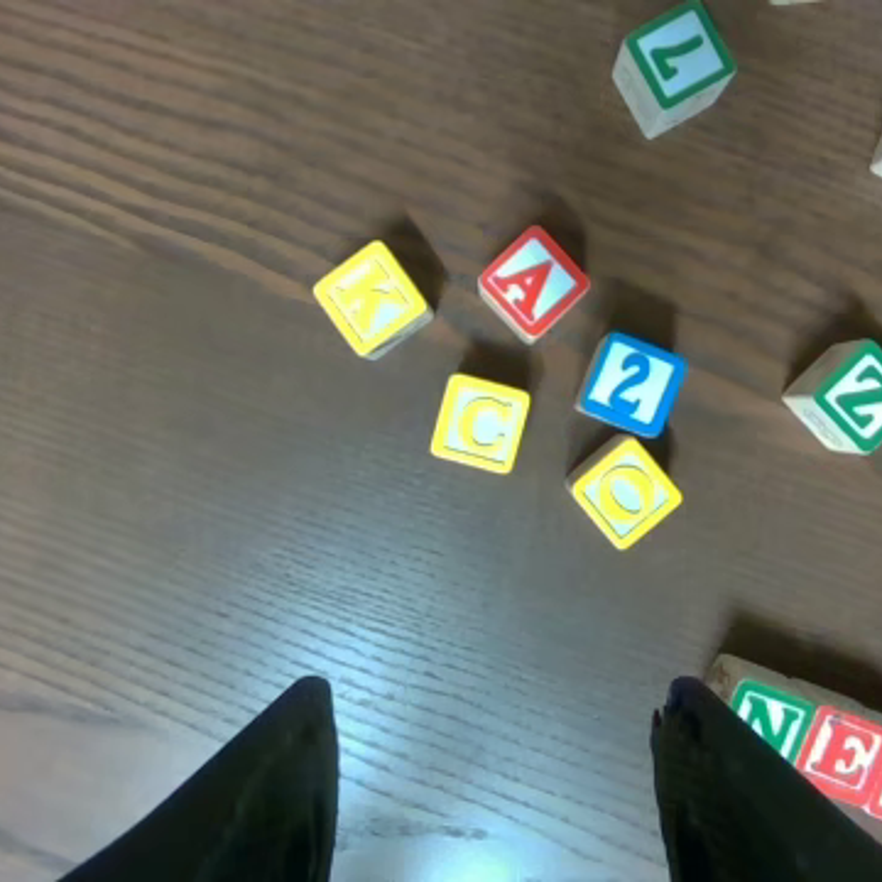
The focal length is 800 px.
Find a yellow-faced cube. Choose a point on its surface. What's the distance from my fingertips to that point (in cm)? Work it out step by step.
Where the fingertips would meet: at (479, 723), depth ~ 9.5 cm
Yellow-faced cube: at (625, 493), depth ~ 28.0 cm
Ahead = object depth - fingertip depth = 28.0 - 9.5 = 18.5 cm
Right of the fingertips ~ 5.0 cm
Down from the fingertips ~ -1.5 cm
Straight-line distance = sqrt(ahead**2 + right**2 + down**2) = sqrt(18.5**2 + 5.0**2 + (-1.5)**2) = 19.2 cm
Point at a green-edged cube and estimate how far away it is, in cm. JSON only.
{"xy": [851, 395], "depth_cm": 27.8}
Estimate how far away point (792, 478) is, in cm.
31.0
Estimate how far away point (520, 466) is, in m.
0.310
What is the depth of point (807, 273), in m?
0.306
